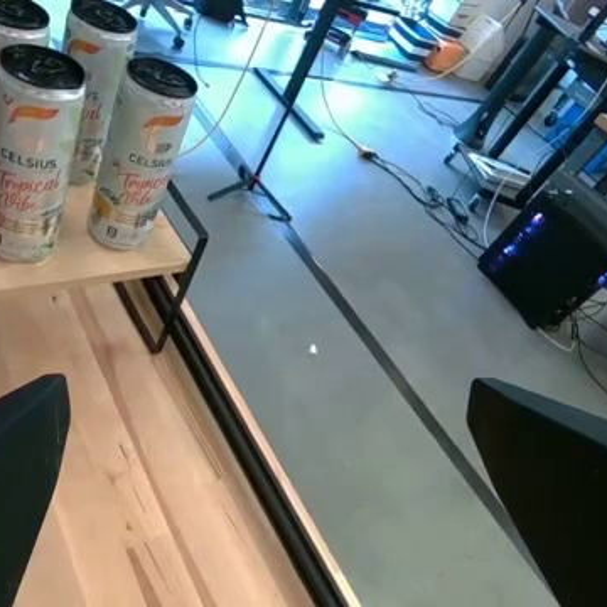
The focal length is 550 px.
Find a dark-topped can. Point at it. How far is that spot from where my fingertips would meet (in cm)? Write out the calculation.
Where the fingertips would meet: at (283, 398), depth ≈ 10.9 cm
Dark-topped can: at (39, 81), depth ≈ 33.8 cm
Ahead = object depth - fingertip depth = 33.8 - 10.9 = 22.9 cm
Right of the fingertips ≈ -13.0 cm
Down from the fingertips ≈ -15.7 cm
Distance = √(ahead² + right² + down²) = √(22.9² + (-13.0)² + (-15.7)²) = 30.7 cm
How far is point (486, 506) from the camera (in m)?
1.788
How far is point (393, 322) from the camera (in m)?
2.283
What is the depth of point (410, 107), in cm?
424.3
